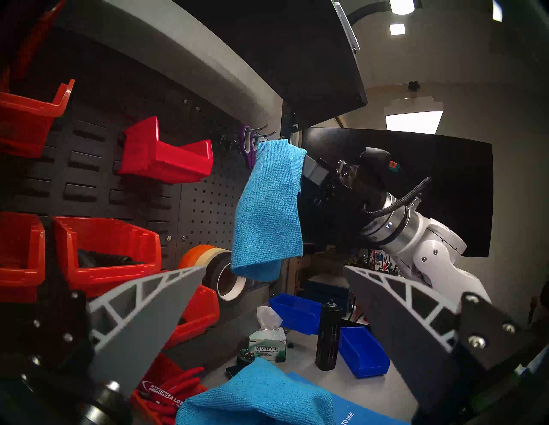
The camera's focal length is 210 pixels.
What's the distance from my viewpoint to the spot at pixel (85, 176), in cm?
Roughly 28.5 cm.
Out of the spot at pixel (372, 124) and the spot at pixel (189, 238), which one is the farther away?
The spot at pixel (372, 124), it's more distant.
Which one's further back, the spot at pixel (392, 296) or the spot at pixel (245, 356)?
My answer is the spot at pixel (245, 356).
What's the camera's distance to the spot at pixel (140, 188), in cm?
About 36.8 cm from the camera.
depth from camera for the spot at pixel (207, 129)
Report lengths in cm.
Close to 49.7 cm.
How far would I have to move to get from the spot at pixel (392, 296) to the spot at pixel (372, 124) in a straight line, in cm?
They're about 257.1 cm apart.
Quick check: how far is the spot at pixel (189, 238) from the spot at pixel (245, 356), in cm?
My estimate is 39.6 cm.
